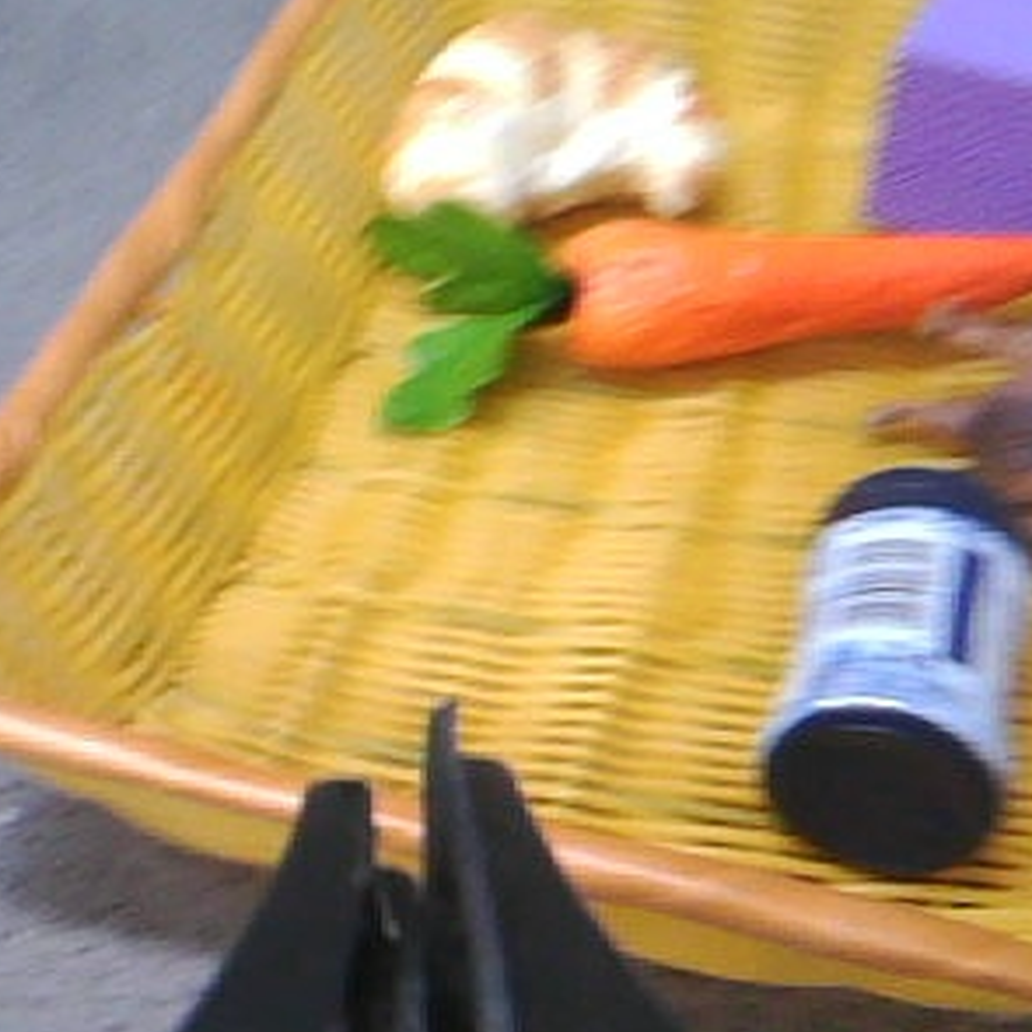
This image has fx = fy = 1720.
Q1. depth from camera for the dark bottle seen at x=900, y=669
In mm, please.
A1. Along the camera's viewing axis, the dark bottle seen at x=900, y=669 is 329 millimeters out.

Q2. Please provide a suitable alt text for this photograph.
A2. A dark gripper is positioned over a yellow woven basket holding several assorted items.

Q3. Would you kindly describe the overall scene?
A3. A yellow woven basket with a brownish-orange rim rests on a grey surface and contains an orange carrot with green leaves, a white and brown item resembling a croissant, a container with dark ends and a pale label, and a purple object. Another brownish-purple object is partly visible at the right edge. The dark jaws of a gripper extend into view from the bottom.

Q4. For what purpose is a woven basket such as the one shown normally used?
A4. Holding or carrying items

Q5. What is the depth value of the orange carrot seen at x=813, y=295? In mm, please.
A5. From the viewpoint of this photo, the orange carrot seen at x=813, y=295 is 455 millimeters away.

Q6. Let me know the length of the dark bottle seen at x=900, y=669. In mm, please.
A6. The actual length of the dark bottle seen at x=900, y=669 is close to 87 millimeters.

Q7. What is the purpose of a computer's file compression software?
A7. It reduces the amount of storage space that files occupy.

